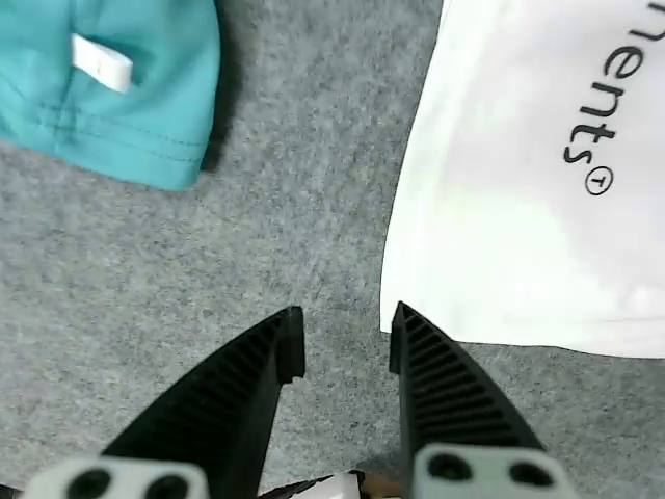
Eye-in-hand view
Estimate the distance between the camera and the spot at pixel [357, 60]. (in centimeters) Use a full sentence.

From the viewpoint of this photo, the spot at pixel [357, 60] is 17.7 centimetres away.

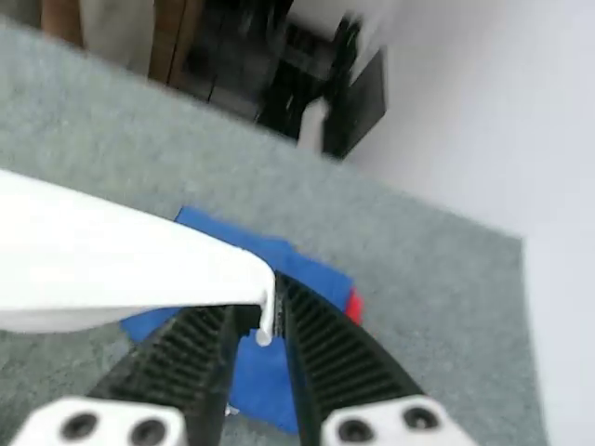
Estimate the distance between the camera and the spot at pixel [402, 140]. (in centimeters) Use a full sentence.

From the viewpoint of this photo, the spot at pixel [402, 140] is 100.3 centimetres away.

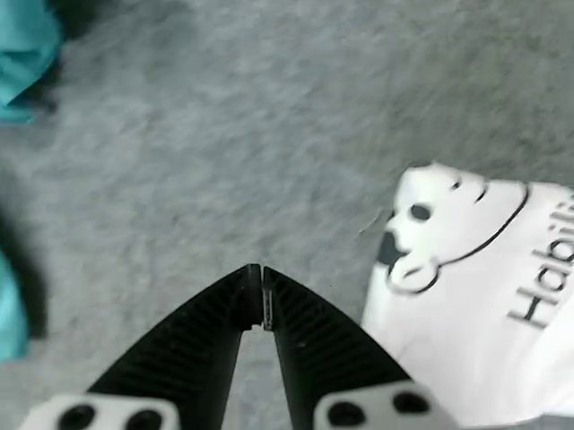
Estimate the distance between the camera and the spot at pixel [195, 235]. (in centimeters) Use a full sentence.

From the viewpoint of this photo, the spot at pixel [195, 235] is 23.8 centimetres away.

